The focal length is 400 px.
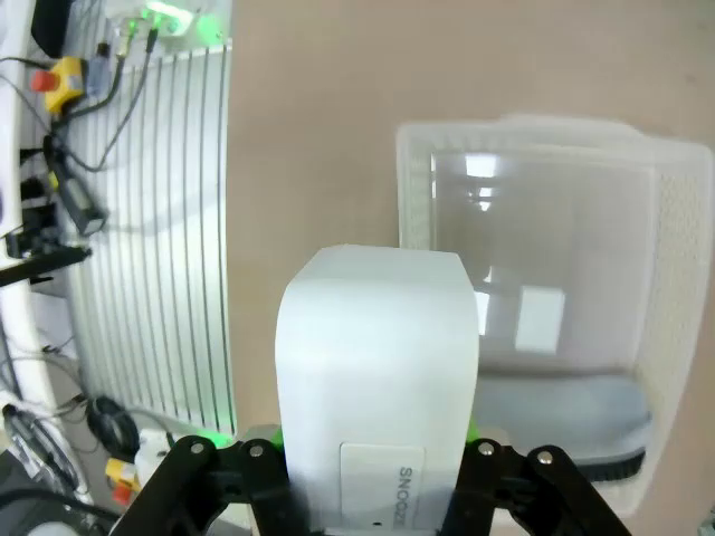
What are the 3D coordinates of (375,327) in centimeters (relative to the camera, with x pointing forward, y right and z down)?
(8.1, 0.4, 1.0)

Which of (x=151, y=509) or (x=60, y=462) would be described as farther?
(x=60, y=462)

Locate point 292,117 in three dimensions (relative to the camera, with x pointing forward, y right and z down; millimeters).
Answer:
(326, -57, -136)

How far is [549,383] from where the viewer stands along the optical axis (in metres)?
0.286

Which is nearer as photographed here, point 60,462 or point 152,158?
point 152,158

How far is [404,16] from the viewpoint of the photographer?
0.920 feet

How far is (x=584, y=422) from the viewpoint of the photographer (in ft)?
0.799

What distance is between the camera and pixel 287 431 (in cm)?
8.8

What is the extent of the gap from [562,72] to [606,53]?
1.78 inches

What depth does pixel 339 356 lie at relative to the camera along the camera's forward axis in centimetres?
8.1

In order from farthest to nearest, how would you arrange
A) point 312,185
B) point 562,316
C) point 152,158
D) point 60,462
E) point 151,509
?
point 60,462 > point 152,158 > point 312,185 > point 562,316 > point 151,509

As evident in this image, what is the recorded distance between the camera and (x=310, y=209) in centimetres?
34.0

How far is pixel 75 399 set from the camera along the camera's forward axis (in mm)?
692

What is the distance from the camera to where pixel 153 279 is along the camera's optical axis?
0.580 metres

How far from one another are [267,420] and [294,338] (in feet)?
1.189

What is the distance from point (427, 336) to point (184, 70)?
0.549 m

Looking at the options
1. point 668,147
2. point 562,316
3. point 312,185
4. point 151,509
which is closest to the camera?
point 151,509

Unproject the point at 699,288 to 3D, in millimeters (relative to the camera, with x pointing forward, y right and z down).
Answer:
(200, 227, 8)

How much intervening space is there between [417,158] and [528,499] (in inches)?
7.99

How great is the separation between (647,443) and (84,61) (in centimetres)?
90.1

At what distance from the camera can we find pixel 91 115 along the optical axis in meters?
0.535

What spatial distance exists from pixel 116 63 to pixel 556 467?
69.3 centimetres

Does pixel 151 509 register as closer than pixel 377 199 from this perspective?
Yes
